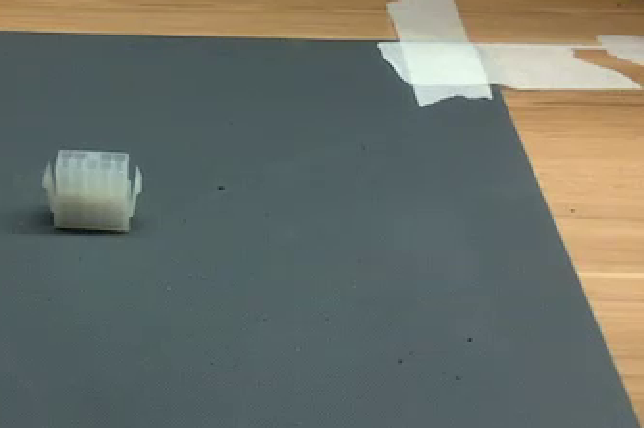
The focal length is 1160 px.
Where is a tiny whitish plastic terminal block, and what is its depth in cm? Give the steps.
Pixel: (93, 196)
Opposite edges: (44, 188), (138, 192)
Size in pixels = √((138 - 44)² + (192 - 188)²) = 94 px
Physical size ≈ 3.0 cm
Distance = focal length × physical size / size in pixels = 1160 × 3.0 / 94 = 37.0 cm
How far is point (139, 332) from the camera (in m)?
0.342
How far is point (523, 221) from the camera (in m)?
0.393
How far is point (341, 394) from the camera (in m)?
0.329
